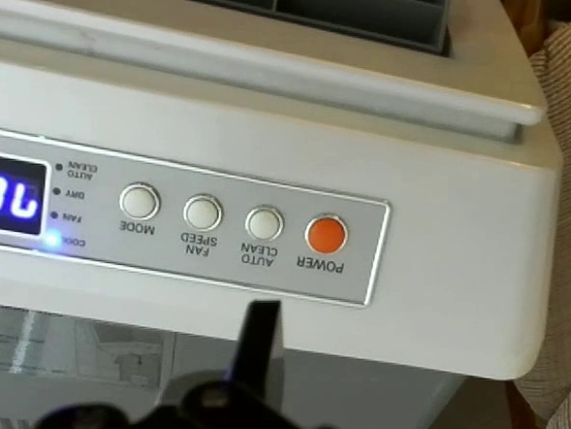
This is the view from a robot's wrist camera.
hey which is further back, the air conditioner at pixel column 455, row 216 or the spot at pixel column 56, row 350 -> The spot at pixel column 56, row 350.
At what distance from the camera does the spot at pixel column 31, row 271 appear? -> Around 30.6 cm.
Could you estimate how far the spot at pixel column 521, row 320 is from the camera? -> Around 31.9 cm.
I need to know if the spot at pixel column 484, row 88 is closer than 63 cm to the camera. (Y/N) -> Y.
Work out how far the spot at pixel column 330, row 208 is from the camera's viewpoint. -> Around 30.1 cm.
